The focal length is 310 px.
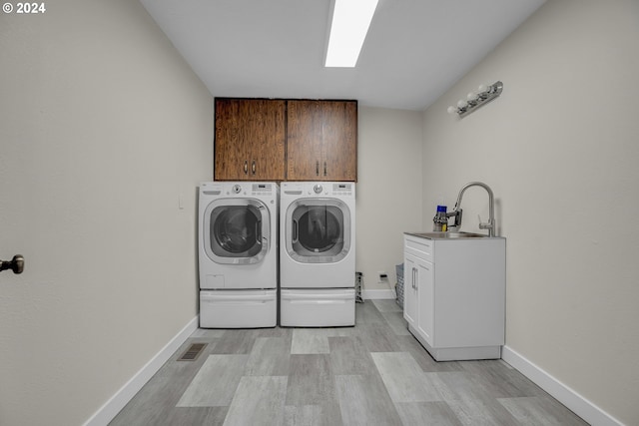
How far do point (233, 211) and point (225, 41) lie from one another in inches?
52.3

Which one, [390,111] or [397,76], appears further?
[390,111]

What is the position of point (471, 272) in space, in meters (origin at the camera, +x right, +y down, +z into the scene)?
(1.04, 0.41, 2.10)

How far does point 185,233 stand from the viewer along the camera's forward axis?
98.7 inches

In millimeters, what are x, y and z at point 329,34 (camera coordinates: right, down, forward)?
(71, -1207, 2082)

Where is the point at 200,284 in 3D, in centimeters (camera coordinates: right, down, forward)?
(-105, 63, 272)

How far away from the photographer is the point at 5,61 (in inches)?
40.1

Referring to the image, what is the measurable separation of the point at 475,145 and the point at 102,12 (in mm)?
2582

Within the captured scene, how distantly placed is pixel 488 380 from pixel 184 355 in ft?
6.65

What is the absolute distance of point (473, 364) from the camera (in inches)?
82.0

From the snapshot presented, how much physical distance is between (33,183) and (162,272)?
1.10m

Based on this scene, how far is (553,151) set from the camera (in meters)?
1.73

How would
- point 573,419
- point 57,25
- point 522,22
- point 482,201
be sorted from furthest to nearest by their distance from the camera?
point 482,201 → point 522,22 → point 573,419 → point 57,25

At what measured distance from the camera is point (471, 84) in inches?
103

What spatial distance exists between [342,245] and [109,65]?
2.06m

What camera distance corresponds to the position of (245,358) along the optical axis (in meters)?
2.18

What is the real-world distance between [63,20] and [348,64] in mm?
1880

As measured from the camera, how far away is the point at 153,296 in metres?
1.96

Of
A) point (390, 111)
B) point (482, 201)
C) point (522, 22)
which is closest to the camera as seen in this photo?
point (522, 22)

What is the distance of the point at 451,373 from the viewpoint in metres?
1.96

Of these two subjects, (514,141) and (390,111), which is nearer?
(514,141)

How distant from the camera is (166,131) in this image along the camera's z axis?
217cm

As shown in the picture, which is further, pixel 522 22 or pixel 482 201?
pixel 482 201
